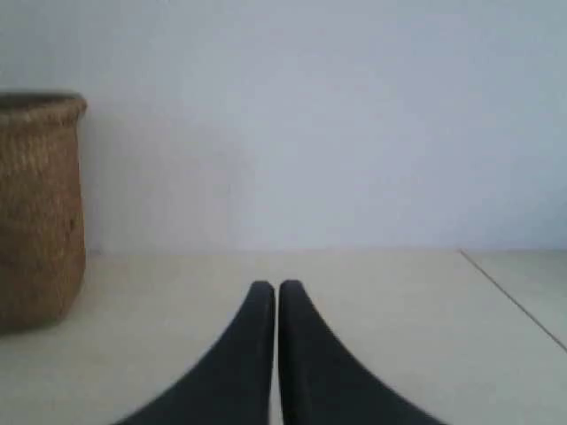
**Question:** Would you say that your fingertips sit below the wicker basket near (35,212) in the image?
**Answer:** yes

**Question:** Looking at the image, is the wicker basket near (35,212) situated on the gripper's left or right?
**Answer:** left

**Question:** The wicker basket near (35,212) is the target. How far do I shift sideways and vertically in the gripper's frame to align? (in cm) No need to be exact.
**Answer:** left: 26 cm / down: 11 cm

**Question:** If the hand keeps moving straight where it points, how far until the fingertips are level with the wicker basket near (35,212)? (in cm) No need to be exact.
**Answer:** 33 cm

